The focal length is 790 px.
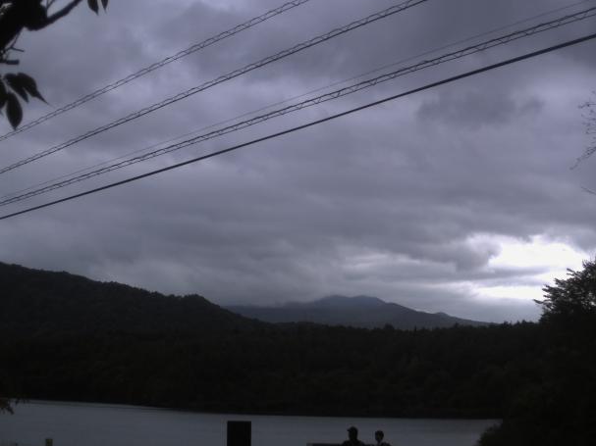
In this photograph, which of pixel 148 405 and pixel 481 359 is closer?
pixel 481 359

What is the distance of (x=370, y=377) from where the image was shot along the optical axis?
6818 centimetres

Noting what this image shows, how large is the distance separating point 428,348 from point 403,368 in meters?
2.73

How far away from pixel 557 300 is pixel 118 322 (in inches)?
2134

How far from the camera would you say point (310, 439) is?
47.3 meters

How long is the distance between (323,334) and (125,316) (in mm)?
19716

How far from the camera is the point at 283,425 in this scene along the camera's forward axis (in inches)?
2346

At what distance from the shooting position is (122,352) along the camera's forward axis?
6568 cm

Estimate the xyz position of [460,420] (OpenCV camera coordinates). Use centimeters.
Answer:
(1266, 1532, 6115)

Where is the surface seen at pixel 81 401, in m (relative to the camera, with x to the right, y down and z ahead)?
(-17.42, 14.41, 63.51)

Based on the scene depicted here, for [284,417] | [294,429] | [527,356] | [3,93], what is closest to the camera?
[3,93]

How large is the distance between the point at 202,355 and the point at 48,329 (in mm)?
15798

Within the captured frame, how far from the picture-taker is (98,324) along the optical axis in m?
67.7

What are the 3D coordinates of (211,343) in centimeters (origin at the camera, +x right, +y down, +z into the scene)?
(-804, 1124, 7330)

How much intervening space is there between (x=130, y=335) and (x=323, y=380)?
17370 millimetres

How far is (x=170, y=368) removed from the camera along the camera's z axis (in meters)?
69.1

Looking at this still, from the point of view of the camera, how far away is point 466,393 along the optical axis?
2354 inches

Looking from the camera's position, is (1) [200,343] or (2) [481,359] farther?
(1) [200,343]

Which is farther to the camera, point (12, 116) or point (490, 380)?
point (490, 380)

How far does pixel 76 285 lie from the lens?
68599 mm

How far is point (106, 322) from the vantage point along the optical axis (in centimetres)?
7049

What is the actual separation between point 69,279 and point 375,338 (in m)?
29.2

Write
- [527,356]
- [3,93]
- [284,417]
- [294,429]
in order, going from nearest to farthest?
[3,93] → [527,356] → [294,429] → [284,417]
